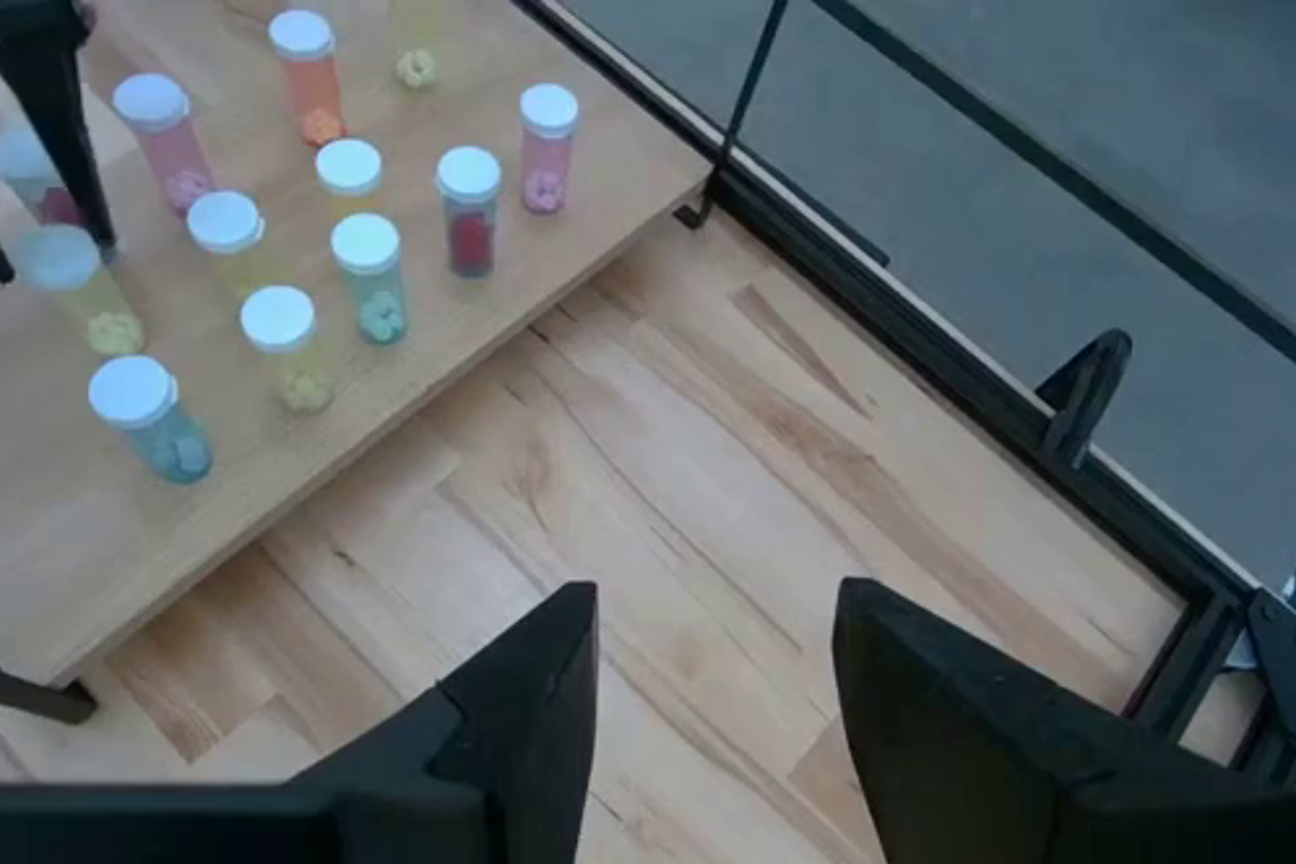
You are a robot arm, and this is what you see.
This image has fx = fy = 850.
Would you mind estimating how wide the white cap at pixel [128, 391] is?
[1] 0.026 m
[2] 0.048 m
Answer: 1
Guess how far the white cap at pixel [128, 391] is from the lens.
[1] 0.159 m
[2] 0.296 m
Answer: 2
